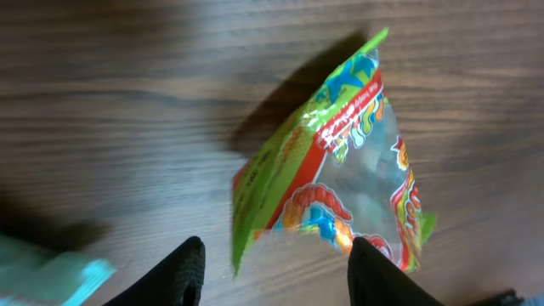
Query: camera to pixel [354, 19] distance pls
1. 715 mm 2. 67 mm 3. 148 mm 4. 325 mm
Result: 3.
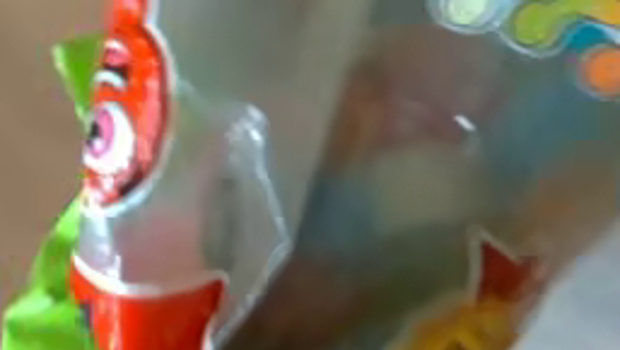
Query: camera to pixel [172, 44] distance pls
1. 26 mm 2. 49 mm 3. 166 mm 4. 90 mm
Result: 4.
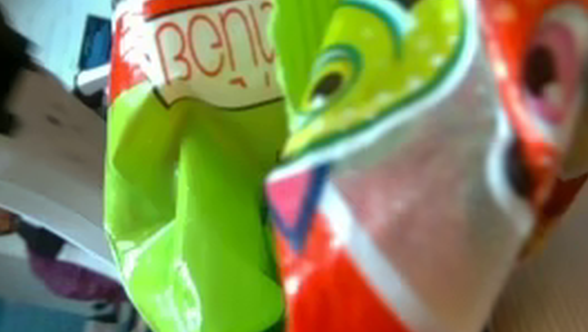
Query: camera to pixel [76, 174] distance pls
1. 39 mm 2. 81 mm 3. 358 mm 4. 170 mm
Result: 3.
